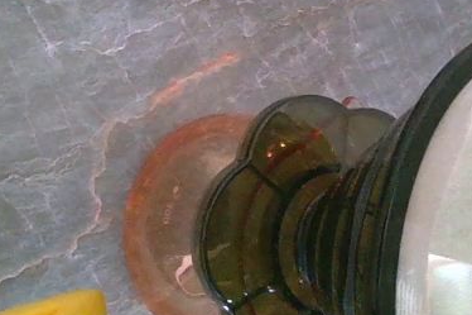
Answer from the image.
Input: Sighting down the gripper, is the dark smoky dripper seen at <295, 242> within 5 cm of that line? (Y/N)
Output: Y.
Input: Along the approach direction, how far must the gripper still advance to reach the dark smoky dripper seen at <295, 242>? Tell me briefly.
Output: 5.2 cm more.
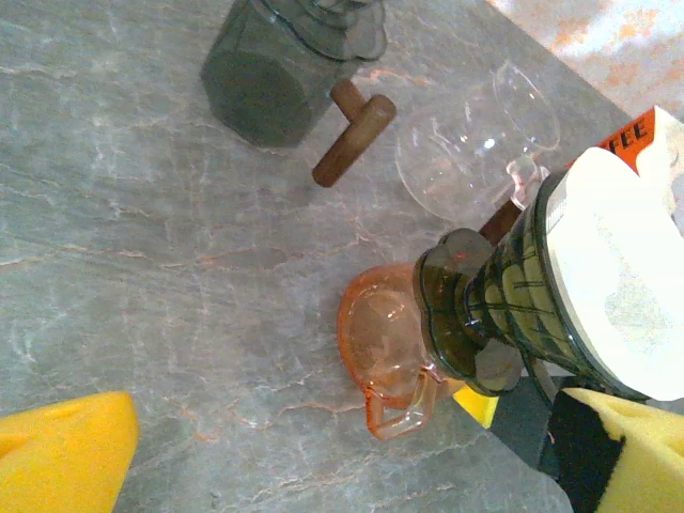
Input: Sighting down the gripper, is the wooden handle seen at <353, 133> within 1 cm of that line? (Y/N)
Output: N.
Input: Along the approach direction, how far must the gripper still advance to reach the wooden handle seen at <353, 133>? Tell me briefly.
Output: 20.9 cm more.
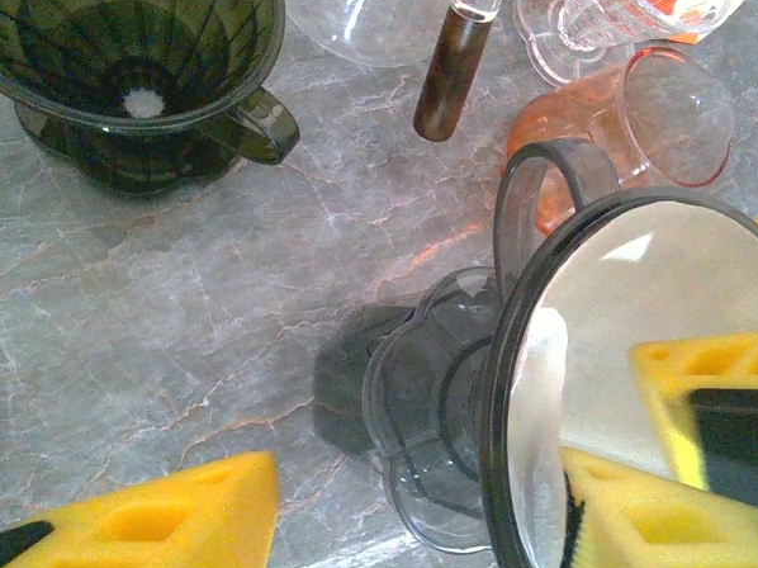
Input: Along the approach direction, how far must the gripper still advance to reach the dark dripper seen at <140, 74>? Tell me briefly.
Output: 17.8 cm more.
